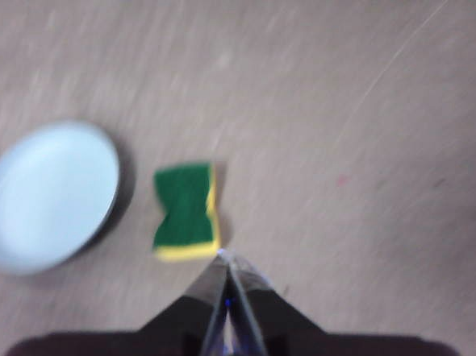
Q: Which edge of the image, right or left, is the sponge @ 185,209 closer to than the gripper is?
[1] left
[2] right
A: 1
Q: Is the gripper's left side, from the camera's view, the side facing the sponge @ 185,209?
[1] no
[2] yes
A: 2
